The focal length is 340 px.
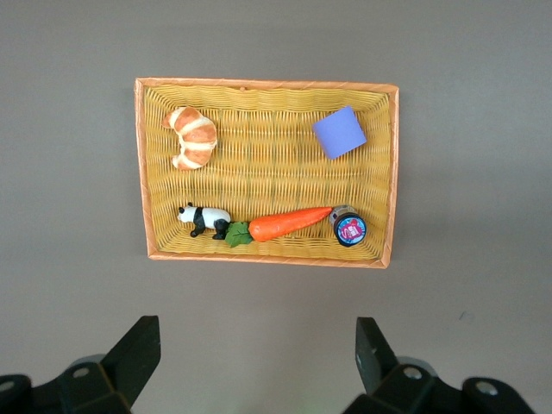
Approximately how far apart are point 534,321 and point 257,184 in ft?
1.873

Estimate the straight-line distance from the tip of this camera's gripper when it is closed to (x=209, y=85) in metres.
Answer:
0.428

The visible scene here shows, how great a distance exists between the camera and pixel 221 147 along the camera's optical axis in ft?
1.864

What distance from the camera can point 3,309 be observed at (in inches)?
25.19

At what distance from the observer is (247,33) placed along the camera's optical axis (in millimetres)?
537

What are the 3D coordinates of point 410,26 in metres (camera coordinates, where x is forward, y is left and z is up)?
(0.528, -0.209, 0.294)

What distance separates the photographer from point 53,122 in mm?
572

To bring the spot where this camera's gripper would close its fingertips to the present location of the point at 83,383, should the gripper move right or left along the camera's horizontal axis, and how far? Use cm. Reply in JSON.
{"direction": "left", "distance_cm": 5.0}

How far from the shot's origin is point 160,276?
61.9cm

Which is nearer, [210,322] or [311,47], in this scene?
[311,47]

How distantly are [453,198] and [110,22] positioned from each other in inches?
25.39

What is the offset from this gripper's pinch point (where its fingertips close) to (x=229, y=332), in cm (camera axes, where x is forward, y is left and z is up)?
(47.2, 8.3, -17.0)

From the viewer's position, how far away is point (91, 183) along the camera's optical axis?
23.23 inches

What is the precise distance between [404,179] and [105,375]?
54.9 centimetres

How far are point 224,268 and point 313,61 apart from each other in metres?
0.388

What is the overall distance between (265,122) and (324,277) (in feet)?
0.962

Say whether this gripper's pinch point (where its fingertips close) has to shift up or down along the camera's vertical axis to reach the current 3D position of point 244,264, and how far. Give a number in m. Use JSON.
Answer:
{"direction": "down", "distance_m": 0.036}

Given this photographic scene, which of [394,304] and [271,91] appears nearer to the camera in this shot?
[271,91]

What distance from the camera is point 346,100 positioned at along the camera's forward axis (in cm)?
51.6

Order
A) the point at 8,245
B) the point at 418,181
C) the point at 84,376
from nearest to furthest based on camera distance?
the point at 84,376 → the point at 418,181 → the point at 8,245

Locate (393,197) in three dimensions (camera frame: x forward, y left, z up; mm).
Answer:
(512, -176, 21)

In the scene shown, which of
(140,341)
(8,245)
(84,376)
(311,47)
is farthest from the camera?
(8,245)

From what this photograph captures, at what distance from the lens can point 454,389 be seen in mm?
105

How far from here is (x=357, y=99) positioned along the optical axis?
0.511m

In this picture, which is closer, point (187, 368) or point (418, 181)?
point (418, 181)

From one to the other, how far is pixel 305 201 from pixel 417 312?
298mm

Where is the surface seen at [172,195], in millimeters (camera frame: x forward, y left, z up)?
(579, 184, 27)
